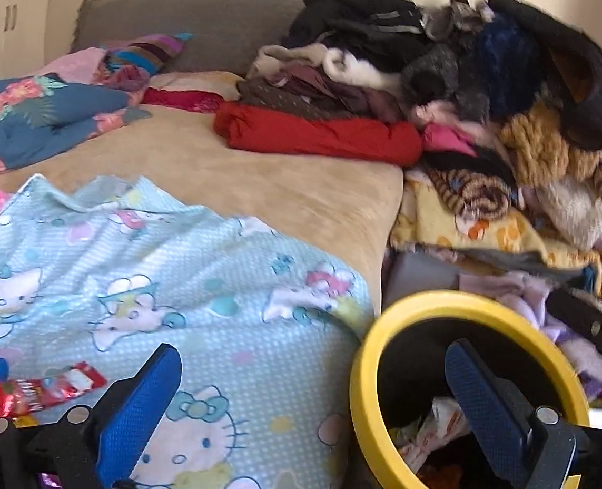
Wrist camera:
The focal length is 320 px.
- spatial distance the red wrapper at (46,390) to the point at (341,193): 21 inches
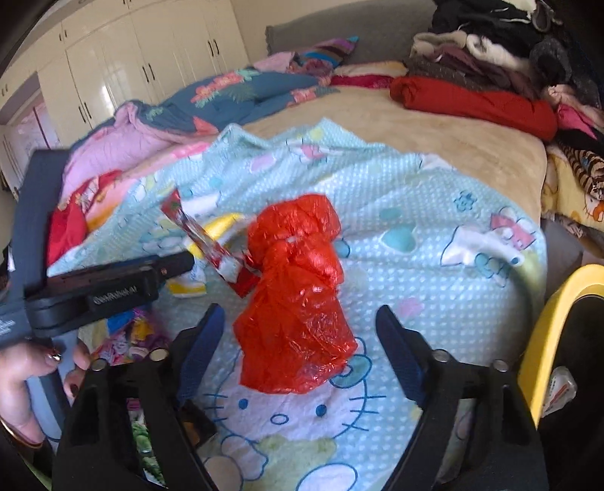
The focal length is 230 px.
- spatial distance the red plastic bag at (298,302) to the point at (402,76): 31 inches
